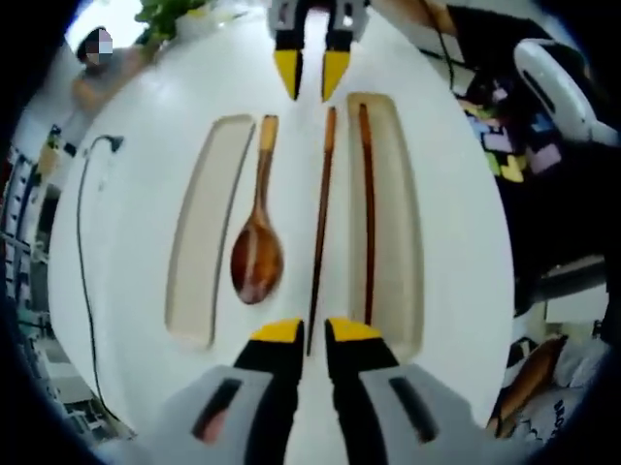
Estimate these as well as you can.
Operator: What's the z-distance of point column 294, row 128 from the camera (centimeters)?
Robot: About 18.7 centimeters.
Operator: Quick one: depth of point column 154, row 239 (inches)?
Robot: Somewhere near 6.5 inches.
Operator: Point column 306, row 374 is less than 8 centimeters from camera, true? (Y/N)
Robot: N
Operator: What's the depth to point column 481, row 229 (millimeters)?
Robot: Depth: 146 millimeters.
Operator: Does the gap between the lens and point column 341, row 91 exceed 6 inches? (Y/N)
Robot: Y
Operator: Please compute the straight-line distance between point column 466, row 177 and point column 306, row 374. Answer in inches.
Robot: About 9.2 inches apart.
